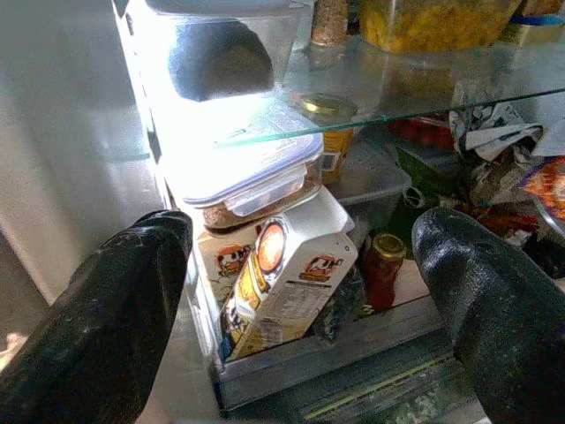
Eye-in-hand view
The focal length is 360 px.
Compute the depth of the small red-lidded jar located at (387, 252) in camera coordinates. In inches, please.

It's roughly 15.4 inches from the lens.

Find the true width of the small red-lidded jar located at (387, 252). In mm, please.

Best guess: 40 millimeters.

